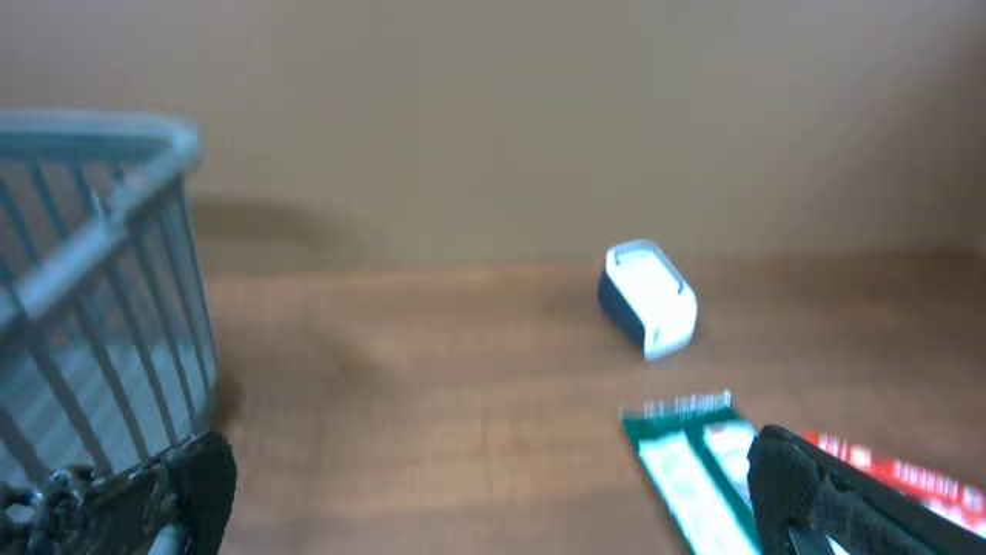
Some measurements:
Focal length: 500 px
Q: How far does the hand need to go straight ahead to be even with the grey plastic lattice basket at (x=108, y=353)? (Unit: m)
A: 0.201
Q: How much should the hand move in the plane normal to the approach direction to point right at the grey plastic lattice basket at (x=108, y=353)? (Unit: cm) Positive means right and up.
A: -25.5, -11.7
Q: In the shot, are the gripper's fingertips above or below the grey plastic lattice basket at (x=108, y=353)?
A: below
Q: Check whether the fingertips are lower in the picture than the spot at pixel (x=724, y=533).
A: no
